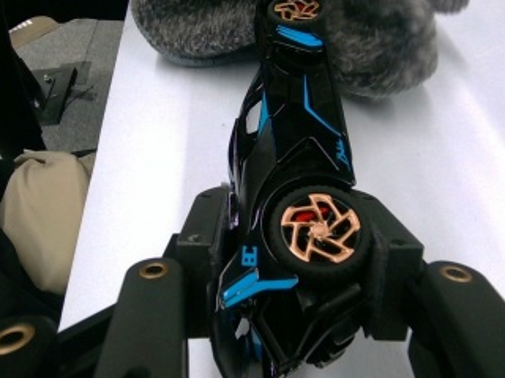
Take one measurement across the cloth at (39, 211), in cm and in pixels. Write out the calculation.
Actual size: about 10.1 cm
Edge pixels: (27, 271), (53, 152)
Size in the image = sqrt((53 - 27)^2 + (271 - 152)^2) = 122 px
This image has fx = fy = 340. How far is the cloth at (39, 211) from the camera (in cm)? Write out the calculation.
Distance = focal length * actual size / size in the image = 340 * 10.1 / 122 = 28.1 cm
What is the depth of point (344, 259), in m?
0.067
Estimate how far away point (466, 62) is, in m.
0.208
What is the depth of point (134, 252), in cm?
14.5
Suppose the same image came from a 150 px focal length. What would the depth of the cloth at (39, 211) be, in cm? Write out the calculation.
Distance = focal length * actual size / size in the image = 150 * 10.1 / 122 = 12.4 cm
